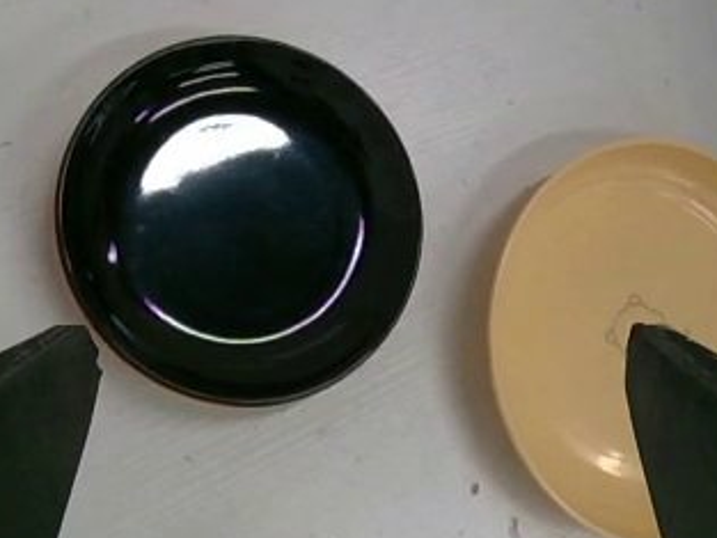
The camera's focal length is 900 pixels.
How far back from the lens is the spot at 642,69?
The camera is 466 mm from the spot at 642,69.
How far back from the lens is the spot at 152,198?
The camera is 362 mm from the spot at 152,198.
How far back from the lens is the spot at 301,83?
The camera is 375 mm from the spot at 301,83.
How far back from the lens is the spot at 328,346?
The camera is 372 mm from the spot at 328,346.
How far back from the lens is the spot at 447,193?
The camera is 418 mm from the spot at 447,193.
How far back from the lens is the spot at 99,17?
The camera is 373 mm from the spot at 99,17.
